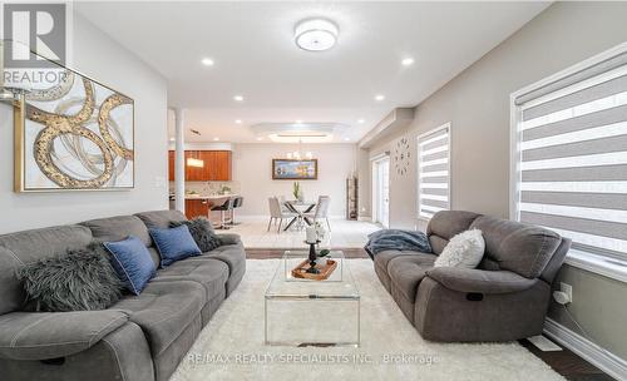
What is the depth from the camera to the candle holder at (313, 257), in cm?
271.9
